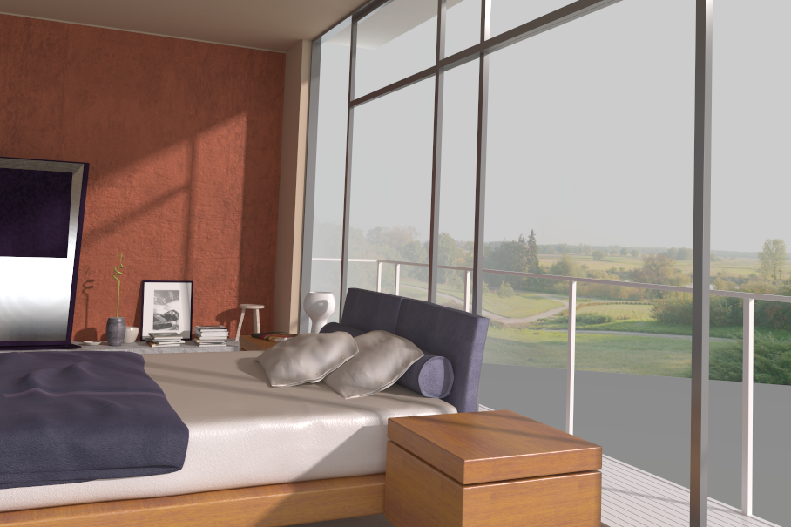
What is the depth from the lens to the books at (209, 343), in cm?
707.5
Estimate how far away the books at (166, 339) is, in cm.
692.9
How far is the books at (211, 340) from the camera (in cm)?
705.9
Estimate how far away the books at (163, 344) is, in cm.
692.5
